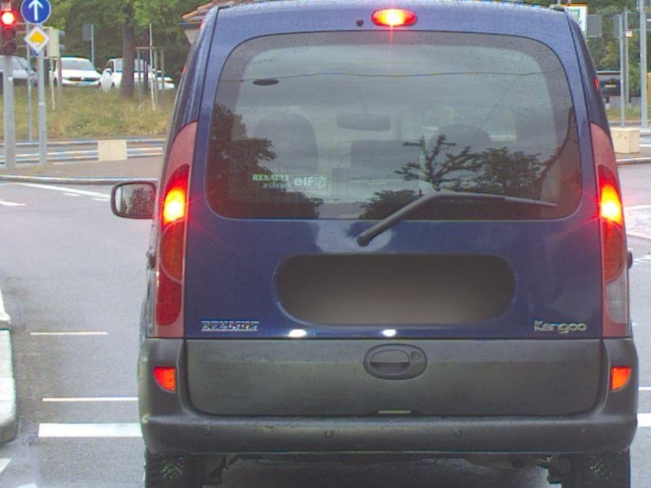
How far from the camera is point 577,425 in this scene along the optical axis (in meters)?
8.81

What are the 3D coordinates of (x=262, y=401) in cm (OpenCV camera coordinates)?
(-20, 49, 888)

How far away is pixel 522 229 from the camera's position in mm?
8914

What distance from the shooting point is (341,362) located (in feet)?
28.9

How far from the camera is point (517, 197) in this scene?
347 inches

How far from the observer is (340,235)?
346 inches

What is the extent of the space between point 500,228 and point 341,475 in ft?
3.35

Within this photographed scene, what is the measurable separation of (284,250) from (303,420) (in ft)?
1.73

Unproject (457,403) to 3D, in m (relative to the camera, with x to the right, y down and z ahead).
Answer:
(0.41, 0.49, 8.76)

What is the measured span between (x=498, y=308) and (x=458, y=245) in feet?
0.80

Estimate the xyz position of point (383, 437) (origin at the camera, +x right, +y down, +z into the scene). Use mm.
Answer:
(179, 590, 8700)

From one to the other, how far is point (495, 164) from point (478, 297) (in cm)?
53

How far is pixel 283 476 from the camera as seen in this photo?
908cm

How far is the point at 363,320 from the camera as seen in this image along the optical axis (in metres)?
8.79

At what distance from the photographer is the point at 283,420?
28.8 ft

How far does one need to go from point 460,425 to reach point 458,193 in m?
0.74

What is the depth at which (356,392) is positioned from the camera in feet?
28.6

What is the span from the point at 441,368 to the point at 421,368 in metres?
0.06
